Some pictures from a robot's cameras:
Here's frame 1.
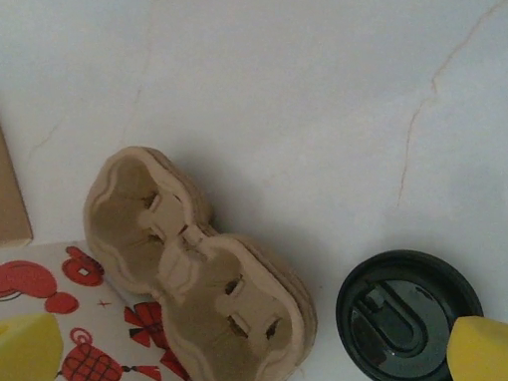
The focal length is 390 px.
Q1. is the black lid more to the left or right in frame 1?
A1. right

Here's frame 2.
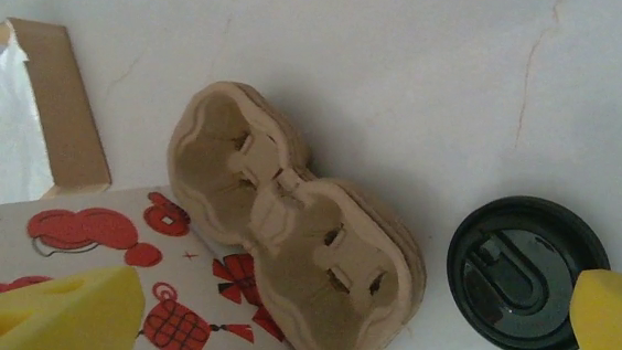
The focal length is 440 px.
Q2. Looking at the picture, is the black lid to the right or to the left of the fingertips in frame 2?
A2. right

